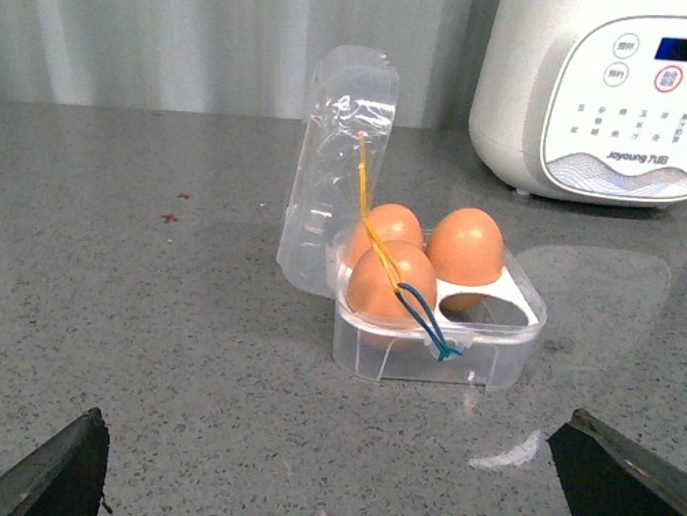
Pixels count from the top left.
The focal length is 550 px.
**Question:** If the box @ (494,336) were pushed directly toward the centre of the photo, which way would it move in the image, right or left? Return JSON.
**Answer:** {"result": "left"}

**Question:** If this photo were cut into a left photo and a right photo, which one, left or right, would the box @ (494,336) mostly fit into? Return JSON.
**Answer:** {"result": "right"}

